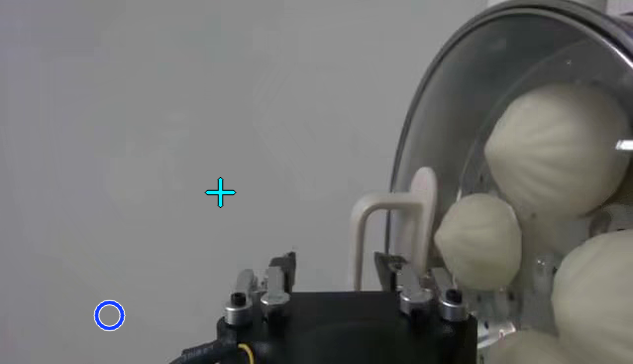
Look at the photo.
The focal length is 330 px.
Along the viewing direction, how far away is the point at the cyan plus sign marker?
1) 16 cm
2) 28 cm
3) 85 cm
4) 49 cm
4) 49 cm
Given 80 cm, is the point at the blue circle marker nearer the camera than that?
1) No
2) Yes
2) Yes
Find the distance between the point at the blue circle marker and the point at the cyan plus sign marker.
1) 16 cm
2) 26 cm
2) 26 cm
